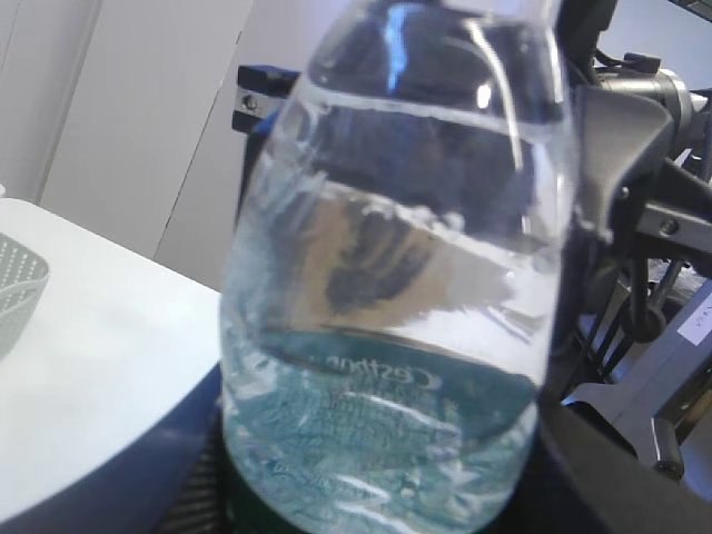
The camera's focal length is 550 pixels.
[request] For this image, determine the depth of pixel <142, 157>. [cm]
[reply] Approx. 173.3 cm
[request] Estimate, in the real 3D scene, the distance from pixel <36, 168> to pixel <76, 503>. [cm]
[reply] Approx. 204.0 cm
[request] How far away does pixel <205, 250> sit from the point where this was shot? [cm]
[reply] Approx. 177.8 cm
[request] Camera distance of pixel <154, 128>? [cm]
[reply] Approx. 169.7 cm
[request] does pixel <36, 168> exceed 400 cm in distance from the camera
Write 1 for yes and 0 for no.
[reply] 0
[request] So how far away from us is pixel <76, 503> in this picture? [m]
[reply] Approx. 0.067 m
